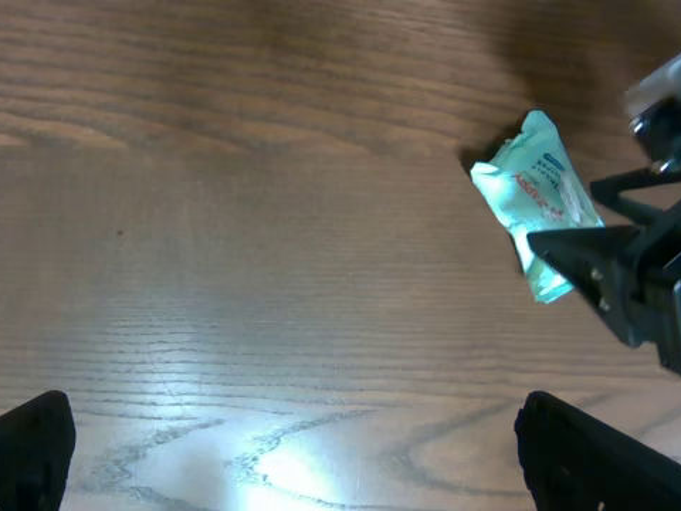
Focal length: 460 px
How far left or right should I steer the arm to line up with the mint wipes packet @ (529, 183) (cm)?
Right 15.9 cm

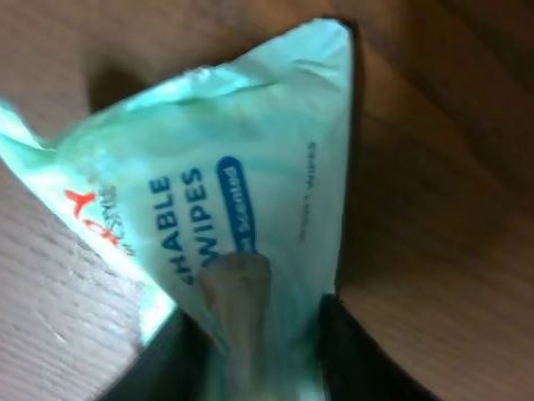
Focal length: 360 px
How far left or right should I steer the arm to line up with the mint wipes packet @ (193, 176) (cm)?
Left 1.0 cm

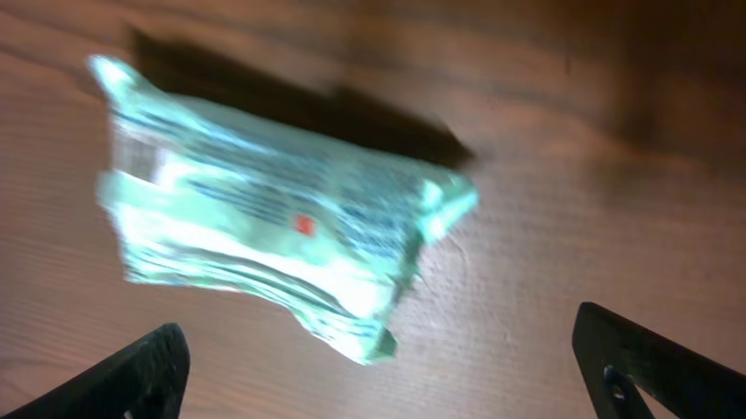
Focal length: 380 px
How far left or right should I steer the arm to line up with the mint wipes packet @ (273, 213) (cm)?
Left 2.8 cm

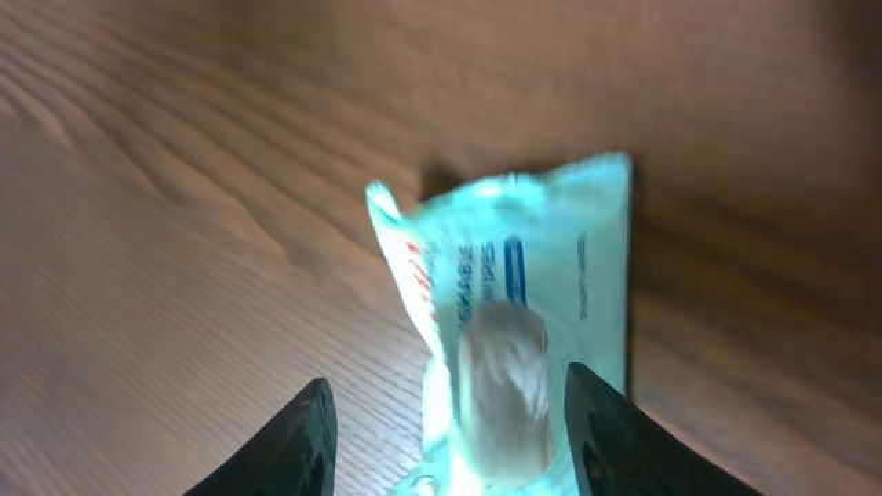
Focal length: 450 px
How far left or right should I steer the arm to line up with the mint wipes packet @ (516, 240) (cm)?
Right 2.1 cm

